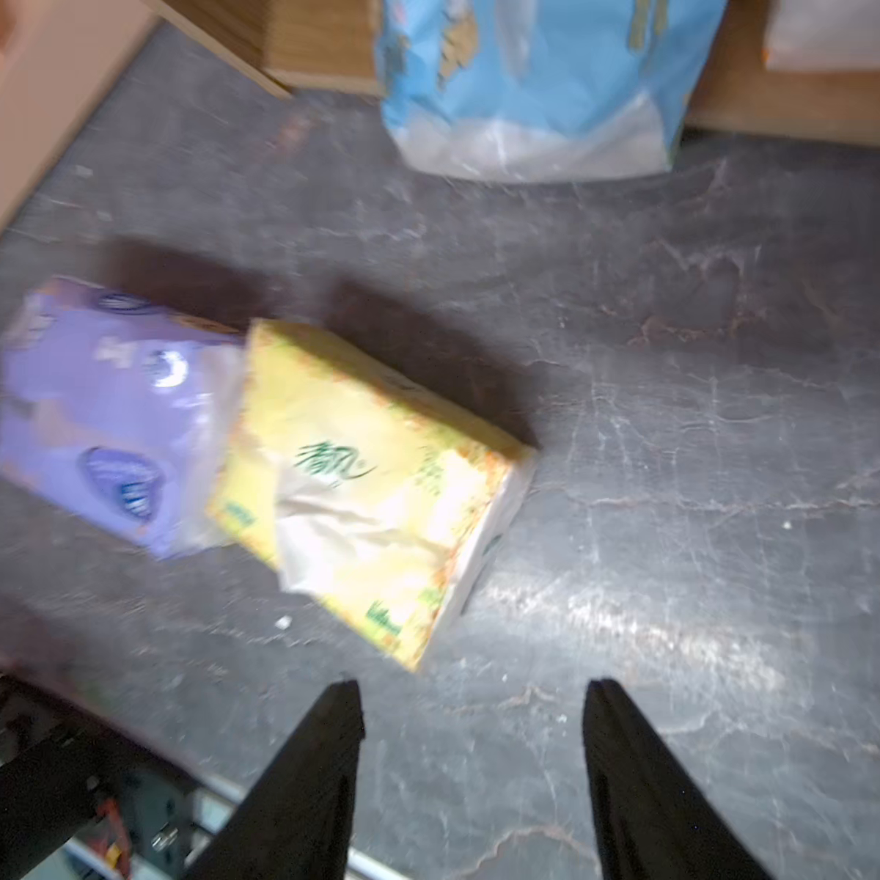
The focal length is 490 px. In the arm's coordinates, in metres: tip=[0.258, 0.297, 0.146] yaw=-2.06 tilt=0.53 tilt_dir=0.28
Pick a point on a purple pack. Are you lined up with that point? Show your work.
Purple pack: at (119, 374)
Spot straight below the gripper: (581, 529)
Gap right in the picture ≈ -0.193 m
Gap up in the picture ≈ 0.060 m
Picture right, in the arm's axes = (cos(yaw), sin(yaw)) = (cos(-2.06), sin(-2.06)) = (-0.470, -0.883)
Picture up, in the arm's axes = (-sin(yaw), cos(yaw)) = (0.883, -0.470)
Move = gap right * picture right + gap up * picture up = -0.193 * (-0.470, -0.883) + 0.060 * (0.883, -0.470) = (0.144, 0.142) m
New position = tip + move = (0.258, 0.297) + (0.144, 0.142) = (0.402, 0.439) m
Length of the move = sqrt(0.144^2 + 0.142^2) = 0.202 m
Lined up (within 0.02 m)? 0.202 >= 0.02, so no
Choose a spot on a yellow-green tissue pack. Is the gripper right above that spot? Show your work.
Yellow-green tissue pack: at (373, 487)
Spot straight below the gripper: (581, 529)
Gap right in the picture ≈ -0.070 m
Gap up in the picture ≈ 0.021 m
Picture right, in the arm's axes = (cos(yaw), sin(yaw)) = (cos(-2.06), sin(-2.06)) = (-0.470, -0.883)
Picture up, in the arm's axes = (-sin(yaw), cos(yaw)) = (0.883, -0.470)
Move = gap right * picture right + gap up * picture up = -0.070 * (-0.470, -0.883) + 0.021 * (0.883, -0.470) = (0.051, 0.052) m
New position = tip + move = (0.258, 0.297) + (0.051, 0.052) = (0.309, 0.349) m
Length of the move = sqrt(0.051^2 + 0.052^2) = 0.073 m
Lined up (within 0.02 m)? 0.073 >= 0.02, so no
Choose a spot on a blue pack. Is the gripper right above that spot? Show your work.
Blue pack: at (529, 89)
Spot straight below the gripper: (581, 529)
Gap right in the picture ≈ -0.008 m
Gap up in the picture ≈ 0.138 m
Picture right, in the arm's axes = (cos(yaw), sin(yaw)) = (cos(-2.06), sin(-2.06)) = (-0.470, -0.883)
Picture up, in the arm's axes = (-sin(yaw), cos(yaw)) = (0.883, -0.470)
Move = gap right * picture right + gap up * picture up = -0.008 * (-0.470, -0.883) + 0.138 * (0.883, -0.470) = (0.126, -0.058) m
New position = tip + move = (0.258, 0.297) + (0.126, -0.058) = (0.384, 0.239) m
Length of the move = sqrt(0.126^2 + (-0.058)^2) = 0.139 m
Lined up (within 0.02 m)? 0.139 >= 0.02, so no
